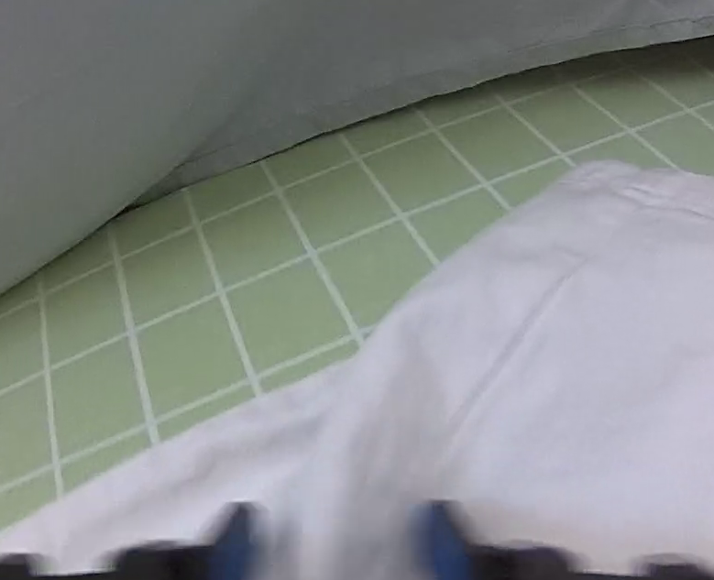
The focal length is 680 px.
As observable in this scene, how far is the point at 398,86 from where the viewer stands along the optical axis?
30.0 cm

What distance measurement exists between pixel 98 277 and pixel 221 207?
62mm

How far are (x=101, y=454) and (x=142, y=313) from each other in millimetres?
64

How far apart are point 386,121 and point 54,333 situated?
17.8 centimetres

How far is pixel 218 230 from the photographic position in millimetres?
287

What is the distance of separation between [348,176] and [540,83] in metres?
0.111

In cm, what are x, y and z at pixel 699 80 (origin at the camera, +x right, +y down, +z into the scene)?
(17.4, -11.0, 30.9)

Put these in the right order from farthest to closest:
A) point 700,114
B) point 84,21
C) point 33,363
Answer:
1. point 700,114
2. point 33,363
3. point 84,21

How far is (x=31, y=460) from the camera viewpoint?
0.724ft

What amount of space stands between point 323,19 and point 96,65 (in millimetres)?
88

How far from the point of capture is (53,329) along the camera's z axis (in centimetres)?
26.5

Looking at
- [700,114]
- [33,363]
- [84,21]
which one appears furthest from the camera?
[700,114]

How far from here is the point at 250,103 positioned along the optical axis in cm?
27.8

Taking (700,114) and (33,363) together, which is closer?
(33,363)

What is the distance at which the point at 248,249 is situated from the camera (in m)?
0.274

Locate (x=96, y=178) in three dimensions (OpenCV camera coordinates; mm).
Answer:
(-104, -46, 259)

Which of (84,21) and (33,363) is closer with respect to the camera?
(84,21)

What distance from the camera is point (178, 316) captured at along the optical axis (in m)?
0.256

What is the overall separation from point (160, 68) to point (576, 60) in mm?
214

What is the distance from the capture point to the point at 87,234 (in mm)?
286

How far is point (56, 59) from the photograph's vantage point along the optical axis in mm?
206

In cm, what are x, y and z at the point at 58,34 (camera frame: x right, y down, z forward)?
(-9.7, -8.5, 19.9)
